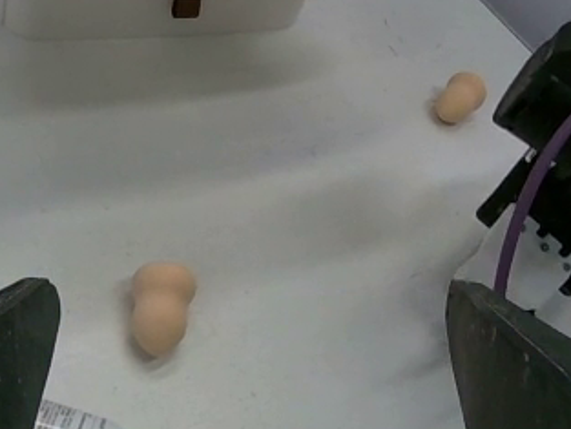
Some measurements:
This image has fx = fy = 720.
Which one is closer to the lens, point 250,428 or point 2,106, in this image?
=> point 250,428
does point 473,428 exceed 8.8 inches in distance from the camera
Answer yes or no.
=> no
For this image, is point 318,402 less than 36 inches away from the camera? Answer yes or no.
=> yes
